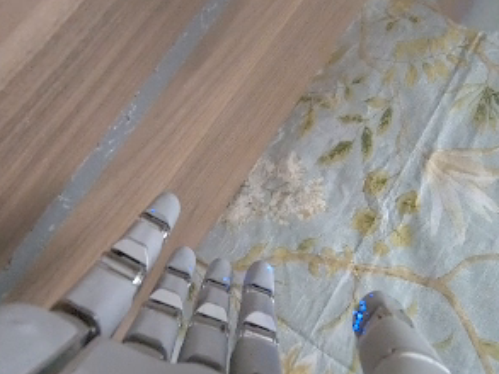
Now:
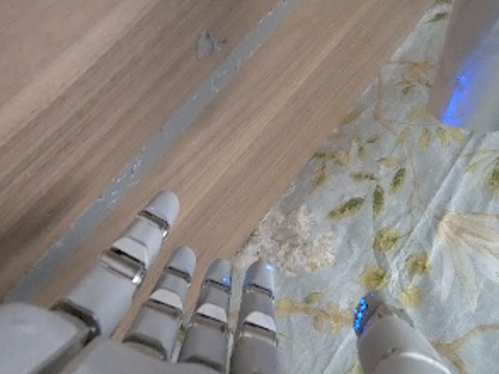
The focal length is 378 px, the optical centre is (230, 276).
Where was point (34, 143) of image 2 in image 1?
[32, 87]
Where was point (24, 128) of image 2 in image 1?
[21, 70]
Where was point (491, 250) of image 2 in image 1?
[477, 184]
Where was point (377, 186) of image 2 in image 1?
[365, 128]
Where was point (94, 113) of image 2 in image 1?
[88, 53]
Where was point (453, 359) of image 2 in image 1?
[444, 292]
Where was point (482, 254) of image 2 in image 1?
[469, 188]
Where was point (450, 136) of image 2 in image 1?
[436, 72]
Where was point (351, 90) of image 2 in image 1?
[335, 28]
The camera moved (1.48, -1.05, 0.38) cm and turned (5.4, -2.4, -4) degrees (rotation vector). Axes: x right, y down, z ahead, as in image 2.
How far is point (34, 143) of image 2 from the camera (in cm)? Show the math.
Same point in image 1: (32, 87)
Lens distortion: small, but non-square pixels can throw off triangulation
Estimated depth ≈ 17.7 cm
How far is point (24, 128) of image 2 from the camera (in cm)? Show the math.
Same point in image 1: (21, 70)
Lens distortion: small, but non-square pixels can throw off triangulation
Estimated depth ≈ 16.9 cm
